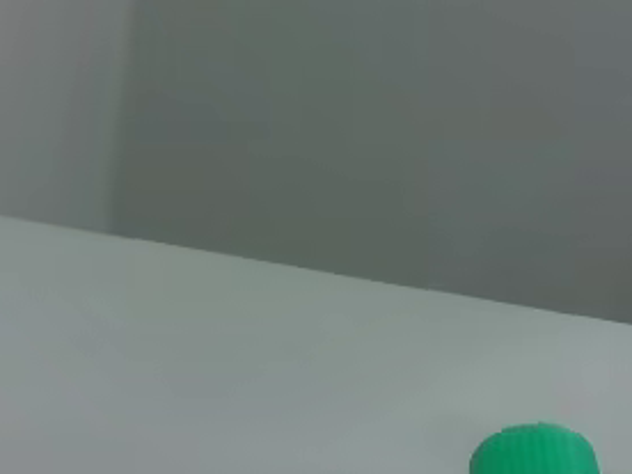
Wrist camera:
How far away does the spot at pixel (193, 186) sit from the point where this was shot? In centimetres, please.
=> 112.9 centimetres
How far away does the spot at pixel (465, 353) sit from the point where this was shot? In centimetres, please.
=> 74.8 centimetres
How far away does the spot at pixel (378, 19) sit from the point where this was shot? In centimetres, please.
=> 106.4 centimetres
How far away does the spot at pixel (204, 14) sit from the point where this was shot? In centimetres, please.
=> 109.0 centimetres
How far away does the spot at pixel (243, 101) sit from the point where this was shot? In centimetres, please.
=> 110.2 centimetres
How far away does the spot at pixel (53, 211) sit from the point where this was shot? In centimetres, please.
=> 104.5 centimetres
